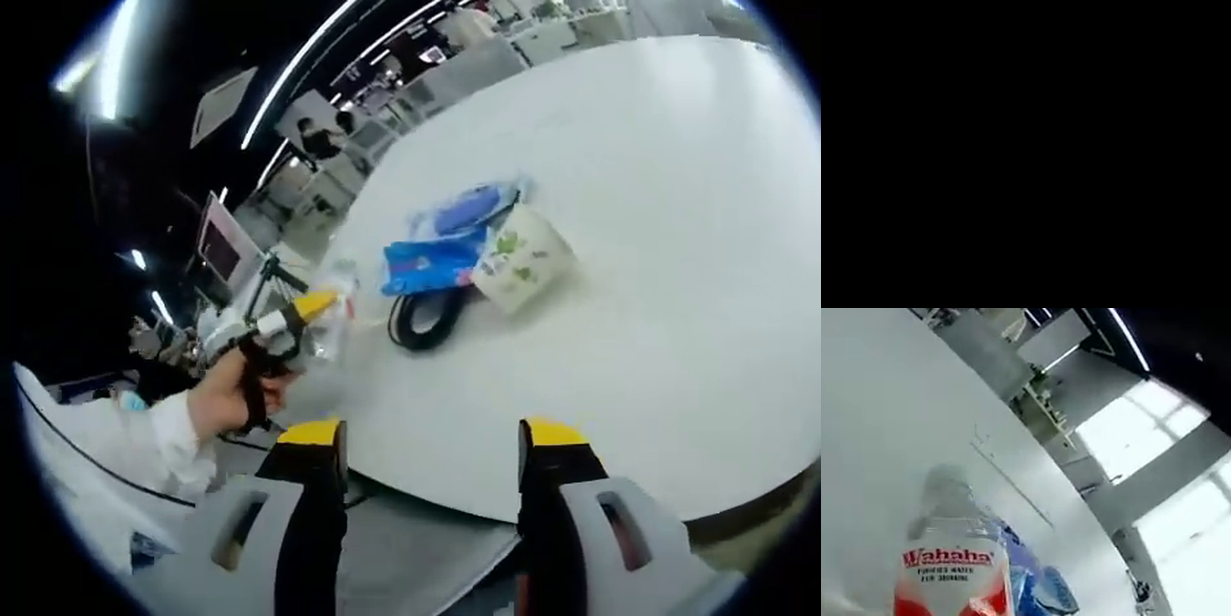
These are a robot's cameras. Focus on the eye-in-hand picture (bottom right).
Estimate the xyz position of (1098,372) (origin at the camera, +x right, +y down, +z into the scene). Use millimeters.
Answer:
(1641, -1941, 5666)

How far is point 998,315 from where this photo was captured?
2526 mm

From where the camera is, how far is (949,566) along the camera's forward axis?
9.4cm

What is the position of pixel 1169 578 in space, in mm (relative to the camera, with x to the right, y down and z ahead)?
(1463, 1018, 2263)

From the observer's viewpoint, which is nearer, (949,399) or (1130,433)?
(949,399)

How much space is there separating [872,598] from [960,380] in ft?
2.177

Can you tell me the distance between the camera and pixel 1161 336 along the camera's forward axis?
11.529 ft

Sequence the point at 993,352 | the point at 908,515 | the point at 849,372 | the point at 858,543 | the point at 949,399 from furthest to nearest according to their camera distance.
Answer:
the point at 993,352, the point at 949,399, the point at 849,372, the point at 908,515, the point at 858,543

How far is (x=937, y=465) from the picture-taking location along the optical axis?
335mm

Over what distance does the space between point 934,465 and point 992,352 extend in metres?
0.995

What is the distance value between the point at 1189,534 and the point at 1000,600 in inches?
117.18

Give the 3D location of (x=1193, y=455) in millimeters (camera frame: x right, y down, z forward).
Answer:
(2077, -151, 2953)

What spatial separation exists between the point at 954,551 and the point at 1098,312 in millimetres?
5683

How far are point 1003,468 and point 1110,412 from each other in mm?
4377

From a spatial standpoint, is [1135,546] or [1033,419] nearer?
[1135,546]

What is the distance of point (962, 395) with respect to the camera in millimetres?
643

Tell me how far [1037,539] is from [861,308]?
24.16 inches

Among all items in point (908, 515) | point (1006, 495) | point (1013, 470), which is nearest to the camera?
point (908, 515)

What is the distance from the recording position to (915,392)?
41.9cm

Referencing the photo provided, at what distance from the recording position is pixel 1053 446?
3.605 m

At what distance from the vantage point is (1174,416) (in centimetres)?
365.4

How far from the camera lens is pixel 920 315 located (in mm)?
2198

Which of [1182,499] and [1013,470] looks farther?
[1182,499]
